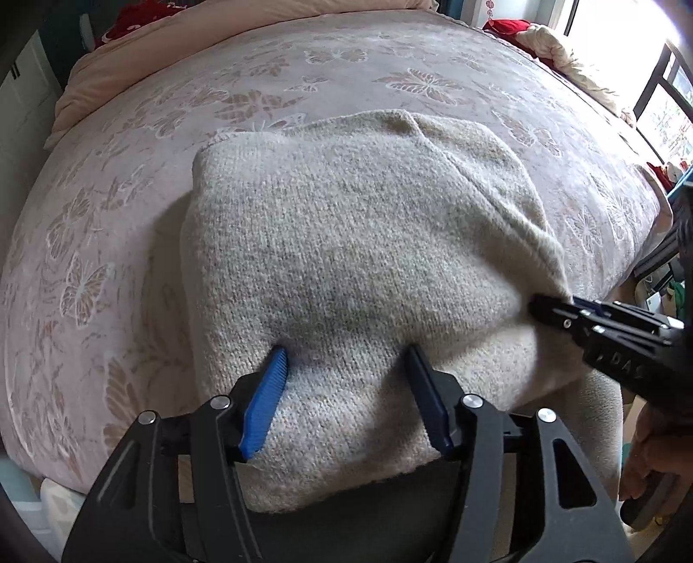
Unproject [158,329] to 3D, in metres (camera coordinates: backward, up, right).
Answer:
(-0.162, -0.035, -0.141)

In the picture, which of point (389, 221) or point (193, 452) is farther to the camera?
point (389, 221)

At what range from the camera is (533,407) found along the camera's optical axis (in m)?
0.137

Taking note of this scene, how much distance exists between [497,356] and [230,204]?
159 mm

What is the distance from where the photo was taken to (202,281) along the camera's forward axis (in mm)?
115

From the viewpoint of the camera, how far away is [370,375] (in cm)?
10.7

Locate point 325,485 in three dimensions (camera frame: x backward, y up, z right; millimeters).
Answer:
(-89, -86, -9)

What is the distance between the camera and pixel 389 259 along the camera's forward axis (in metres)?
0.121

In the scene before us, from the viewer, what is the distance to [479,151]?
0.155 metres

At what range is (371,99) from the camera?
0.916 ft

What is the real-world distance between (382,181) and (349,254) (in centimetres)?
4.9

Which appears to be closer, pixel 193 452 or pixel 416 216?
pixel 193 452

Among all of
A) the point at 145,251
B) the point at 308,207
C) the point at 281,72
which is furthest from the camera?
the point at 281,72

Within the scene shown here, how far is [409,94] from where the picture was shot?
290 mm

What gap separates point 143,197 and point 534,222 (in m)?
0.359

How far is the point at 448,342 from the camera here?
0.113m

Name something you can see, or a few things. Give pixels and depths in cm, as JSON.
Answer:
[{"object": "cream knitted sweater", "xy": [355, 243], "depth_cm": 12.3}, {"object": "bed", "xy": [131, 181], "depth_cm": 23.4}]

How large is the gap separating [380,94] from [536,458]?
38.0 cm
